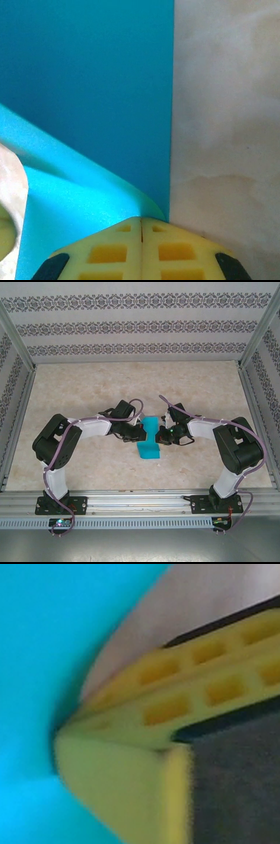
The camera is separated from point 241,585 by 19.7 cm.
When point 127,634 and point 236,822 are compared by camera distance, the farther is point 127,634.
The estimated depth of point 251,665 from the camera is 12.2 cm.
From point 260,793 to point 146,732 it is 2.4 cm.
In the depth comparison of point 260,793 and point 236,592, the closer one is point 260,793.
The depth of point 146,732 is 11.6 cm.
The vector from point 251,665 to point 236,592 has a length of 7.9 cm.
